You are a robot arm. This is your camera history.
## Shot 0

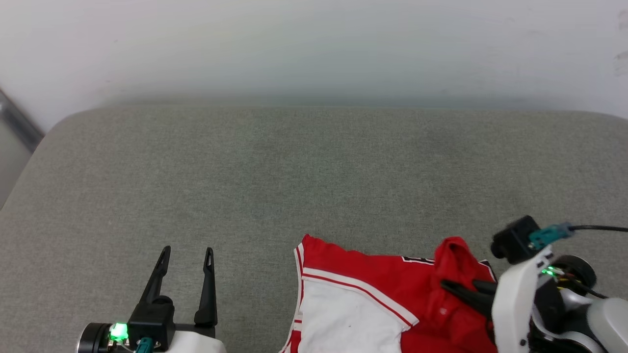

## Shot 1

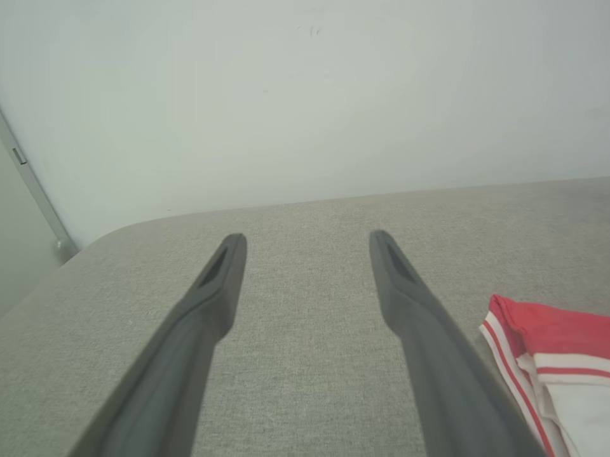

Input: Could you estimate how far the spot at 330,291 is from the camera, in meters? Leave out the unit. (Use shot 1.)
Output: 0.300
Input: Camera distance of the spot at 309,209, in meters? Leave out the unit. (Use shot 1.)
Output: 0.478
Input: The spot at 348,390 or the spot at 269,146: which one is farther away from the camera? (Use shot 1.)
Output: spot at 269,146
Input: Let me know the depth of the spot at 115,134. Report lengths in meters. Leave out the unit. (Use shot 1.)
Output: 0.665
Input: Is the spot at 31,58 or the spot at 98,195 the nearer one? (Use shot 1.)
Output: spot at 31,58
